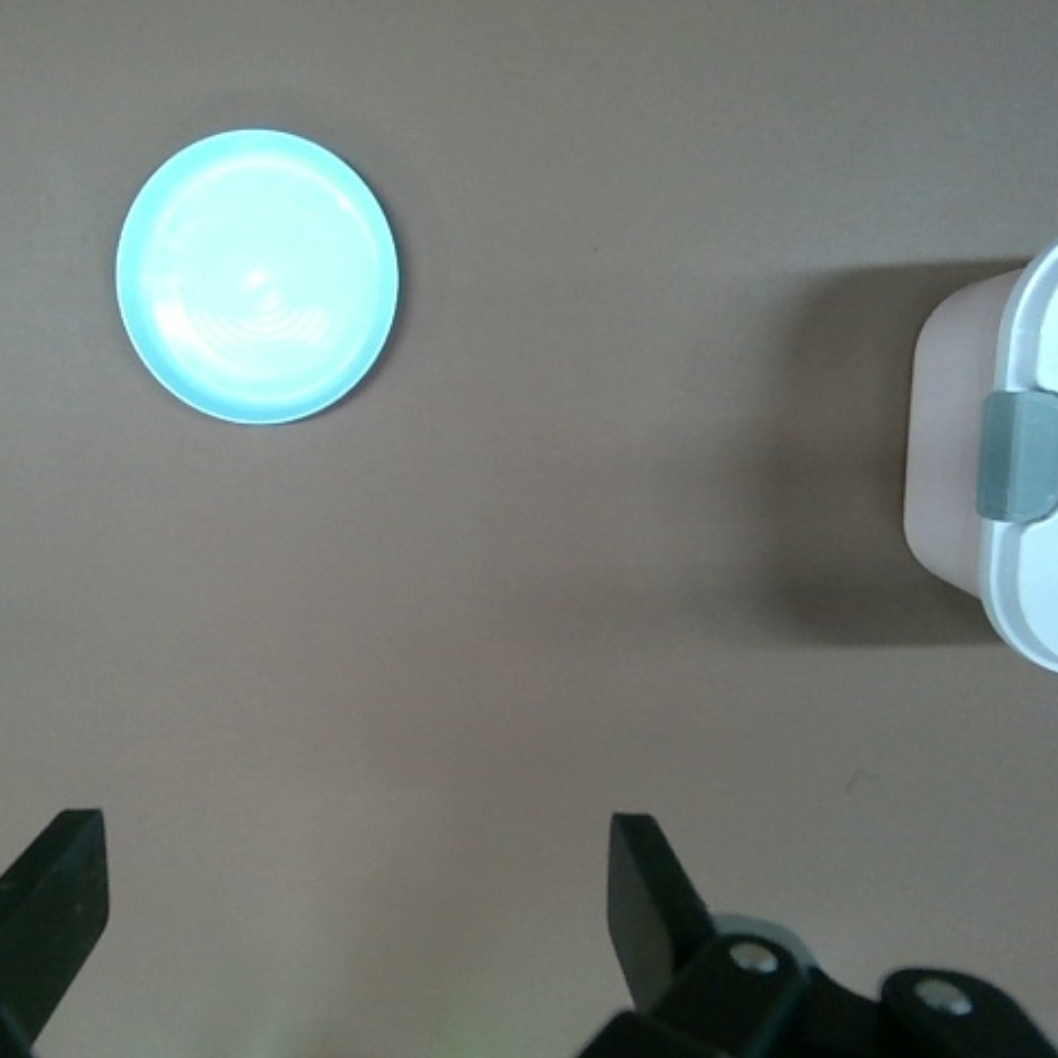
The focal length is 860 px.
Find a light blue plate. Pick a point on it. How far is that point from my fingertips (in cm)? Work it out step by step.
Where the fingertips would meet: at (356, 861), depth ≈ 16.4 cm
Light blue plate: at (258, 258), depth ≈ 56.2 cm
Ahead = object depth − fingertip depth = 56.2 − 16.4 = 39.8 cm
Right of the fingertips ≈ -8.9 cm
Down from the fingertips ≈ -24.7 cm
Distance = √(ahead² + right² + down²) = √(39.8² + (-8.9)² + (-24.7)²) = 47.7 cm
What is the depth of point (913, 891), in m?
0.63
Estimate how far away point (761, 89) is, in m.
0.54
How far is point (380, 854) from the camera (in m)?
0.64
